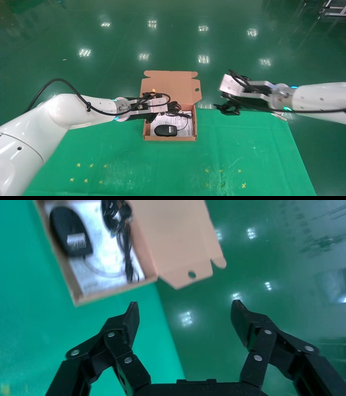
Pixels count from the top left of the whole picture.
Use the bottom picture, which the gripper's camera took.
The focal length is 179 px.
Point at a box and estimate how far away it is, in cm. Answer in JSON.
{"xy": [81, 297], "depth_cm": 35.3}
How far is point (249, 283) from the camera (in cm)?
54.2
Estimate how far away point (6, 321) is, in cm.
29.5
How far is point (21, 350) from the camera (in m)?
0.300
